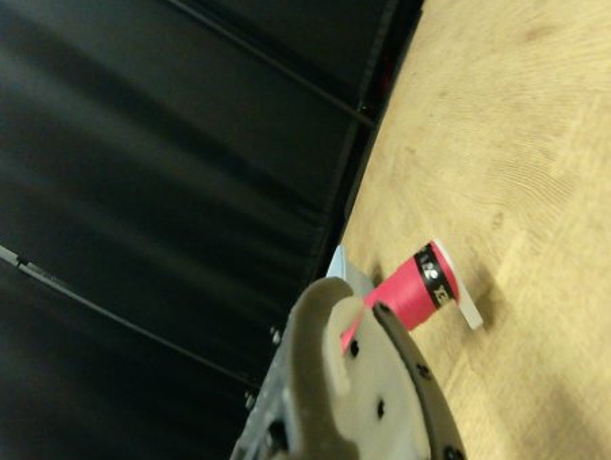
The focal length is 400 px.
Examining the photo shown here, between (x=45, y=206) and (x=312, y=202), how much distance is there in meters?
0.506

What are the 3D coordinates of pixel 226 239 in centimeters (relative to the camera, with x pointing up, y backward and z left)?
(-2.0, -82.4, 15.9)

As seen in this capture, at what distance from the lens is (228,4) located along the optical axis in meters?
0.749

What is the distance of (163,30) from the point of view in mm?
757

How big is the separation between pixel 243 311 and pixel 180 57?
0.507 metres

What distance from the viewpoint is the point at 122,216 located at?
0.808m

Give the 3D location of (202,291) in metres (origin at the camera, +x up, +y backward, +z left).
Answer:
(-0.125, -0.836, 0.209)

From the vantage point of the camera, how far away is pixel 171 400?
80.8 cm

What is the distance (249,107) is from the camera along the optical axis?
78.4cm

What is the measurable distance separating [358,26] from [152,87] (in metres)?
0.405

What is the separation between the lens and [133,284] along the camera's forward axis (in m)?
0.825

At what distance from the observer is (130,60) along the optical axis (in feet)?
2.516

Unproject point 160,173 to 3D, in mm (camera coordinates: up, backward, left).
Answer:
(110, -801, 281)

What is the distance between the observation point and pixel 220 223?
81.9 centimetres

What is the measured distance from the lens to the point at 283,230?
82.5 centimetres

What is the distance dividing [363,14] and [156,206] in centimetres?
54.3

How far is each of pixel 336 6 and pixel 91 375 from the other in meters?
0.838

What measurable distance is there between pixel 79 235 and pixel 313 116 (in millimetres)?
507
